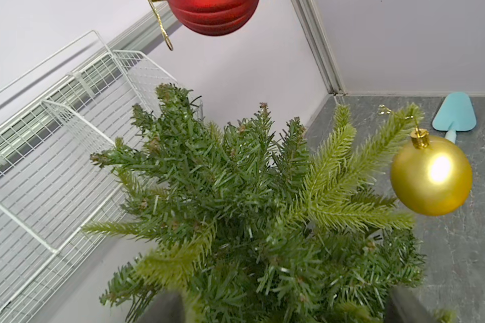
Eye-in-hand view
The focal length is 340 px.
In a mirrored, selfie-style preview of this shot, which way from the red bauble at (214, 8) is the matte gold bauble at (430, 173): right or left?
left

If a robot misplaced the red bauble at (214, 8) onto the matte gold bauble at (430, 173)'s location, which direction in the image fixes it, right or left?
left

